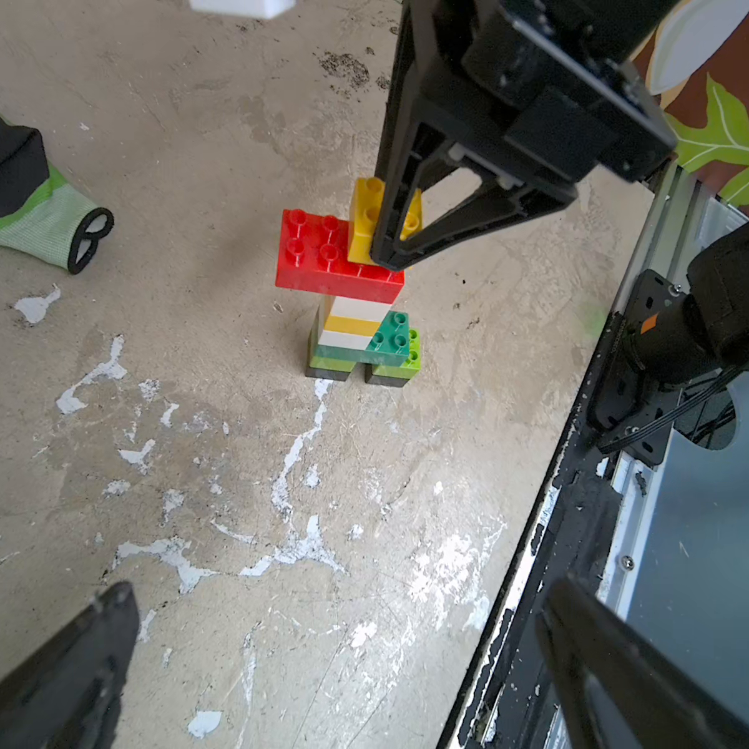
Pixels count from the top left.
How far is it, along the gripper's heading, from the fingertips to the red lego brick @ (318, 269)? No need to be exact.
roughly 14 centimeters
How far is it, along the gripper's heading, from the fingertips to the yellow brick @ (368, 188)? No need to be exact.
roughly 14 centimeters
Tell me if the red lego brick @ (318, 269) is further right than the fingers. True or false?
false
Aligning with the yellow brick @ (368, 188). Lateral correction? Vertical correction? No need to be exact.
right: 1 centimeter / up: 7 centimeters
